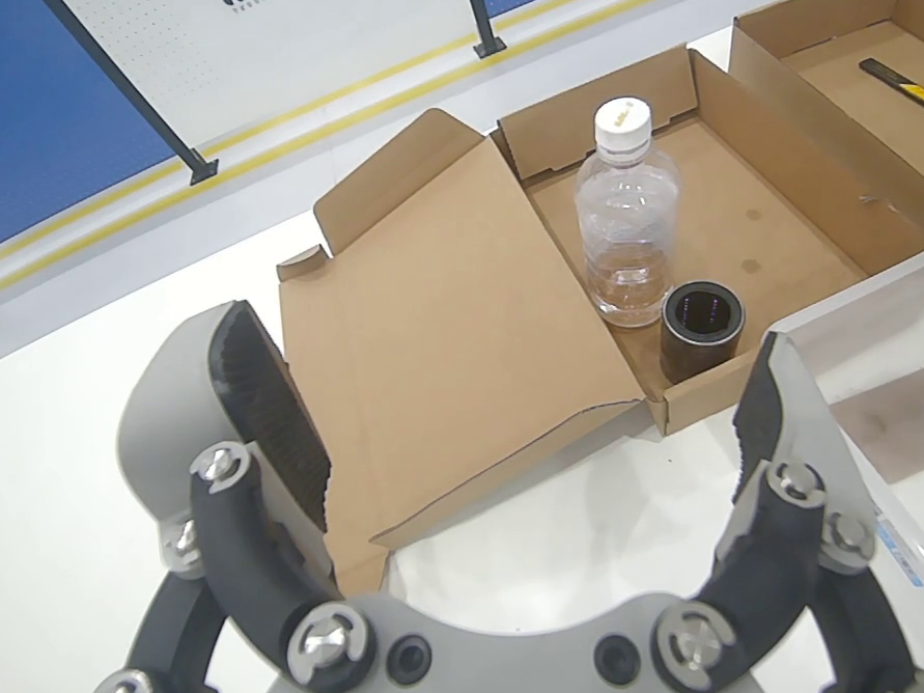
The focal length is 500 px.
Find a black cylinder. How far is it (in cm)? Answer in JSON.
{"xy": [700, 315], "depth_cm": 33.8}
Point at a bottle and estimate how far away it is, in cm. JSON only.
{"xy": [626, 186], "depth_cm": 29.3}
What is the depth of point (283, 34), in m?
2.03
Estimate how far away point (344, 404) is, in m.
0.41
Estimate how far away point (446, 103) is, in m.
2.10
